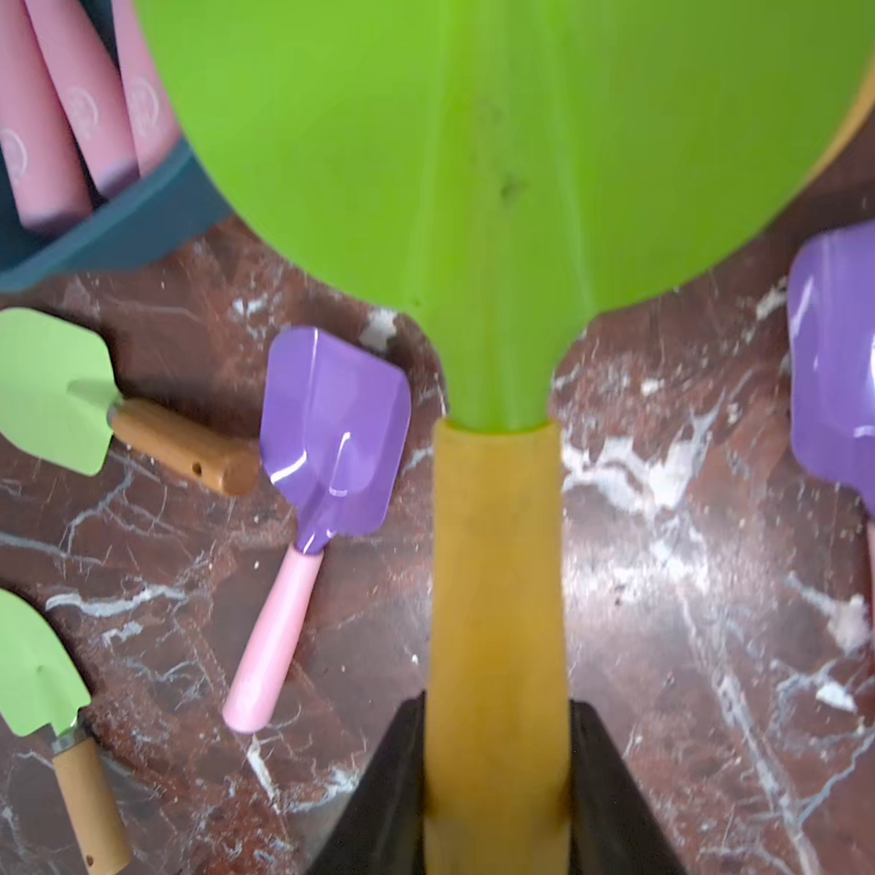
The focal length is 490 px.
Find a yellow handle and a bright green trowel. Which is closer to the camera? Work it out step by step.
Yellow handle: pixel (496, 685), depth: about 6.8 cm
Bright green trowel: pixel (20, 660), depth: about 32.9 cm
Comparison: 6.8 < 32.9
Closer: yellow handle
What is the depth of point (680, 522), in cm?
21.0
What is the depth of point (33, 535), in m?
0.303
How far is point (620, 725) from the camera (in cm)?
24.1
